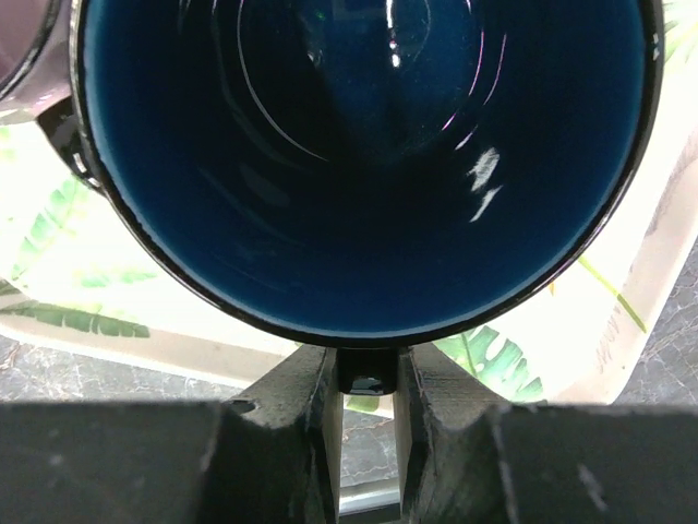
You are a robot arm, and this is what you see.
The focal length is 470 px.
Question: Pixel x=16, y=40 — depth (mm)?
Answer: 175 mm

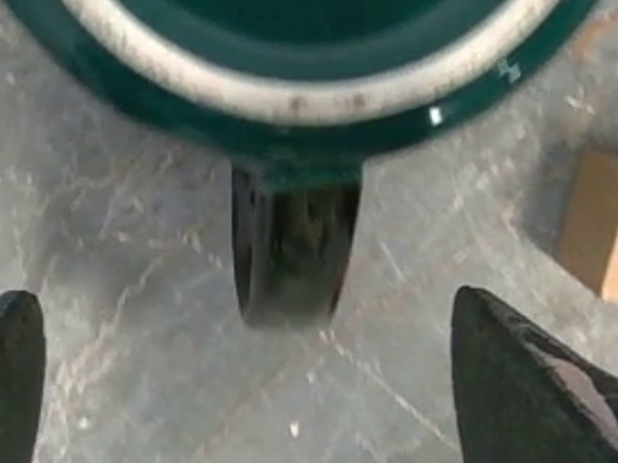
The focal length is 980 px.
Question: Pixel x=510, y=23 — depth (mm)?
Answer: 112 mm

